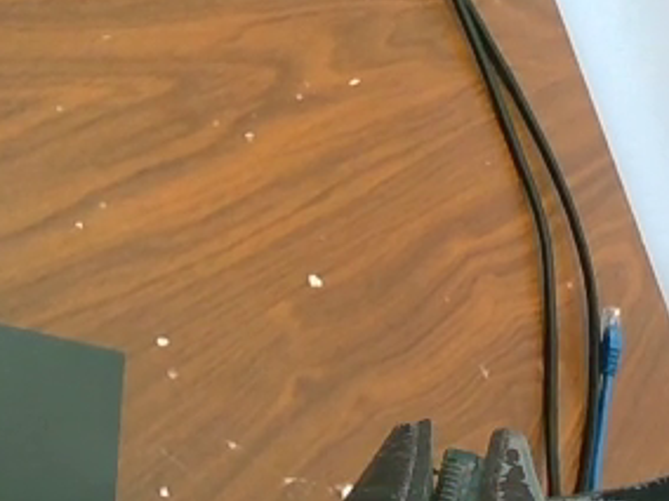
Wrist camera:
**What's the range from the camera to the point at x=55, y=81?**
It's about 309 mm away.

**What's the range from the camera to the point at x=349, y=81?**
It's about 432 mm away.

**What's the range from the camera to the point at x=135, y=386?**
It's about 297 mm away.

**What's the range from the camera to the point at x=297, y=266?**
It's about 369 mm away.

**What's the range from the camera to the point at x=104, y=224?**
It's about 307 mm away.

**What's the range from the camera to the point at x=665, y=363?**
It's about 643 mm away.

